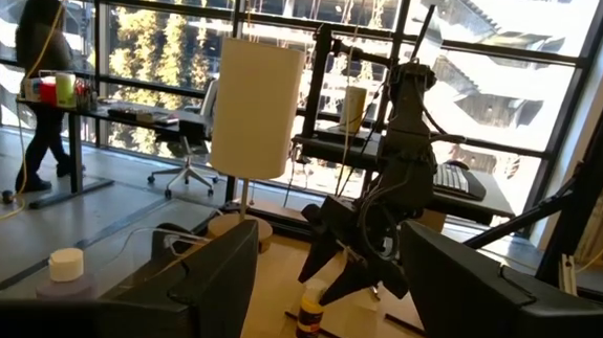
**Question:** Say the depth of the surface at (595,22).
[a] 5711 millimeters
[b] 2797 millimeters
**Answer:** b

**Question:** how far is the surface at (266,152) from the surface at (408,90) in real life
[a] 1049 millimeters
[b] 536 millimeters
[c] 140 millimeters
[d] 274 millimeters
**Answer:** d

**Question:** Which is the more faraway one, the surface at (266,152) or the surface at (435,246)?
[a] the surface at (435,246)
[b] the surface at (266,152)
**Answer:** b

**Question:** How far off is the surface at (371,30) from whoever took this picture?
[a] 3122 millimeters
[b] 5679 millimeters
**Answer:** a

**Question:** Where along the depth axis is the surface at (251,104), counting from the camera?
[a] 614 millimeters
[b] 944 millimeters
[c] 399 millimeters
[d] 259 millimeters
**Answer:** a

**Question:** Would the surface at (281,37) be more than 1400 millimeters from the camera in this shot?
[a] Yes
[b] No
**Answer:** a

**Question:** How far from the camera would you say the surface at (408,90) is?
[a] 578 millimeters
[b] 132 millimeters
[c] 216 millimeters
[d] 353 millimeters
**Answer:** a

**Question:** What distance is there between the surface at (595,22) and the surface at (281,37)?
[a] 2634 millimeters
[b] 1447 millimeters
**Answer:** a

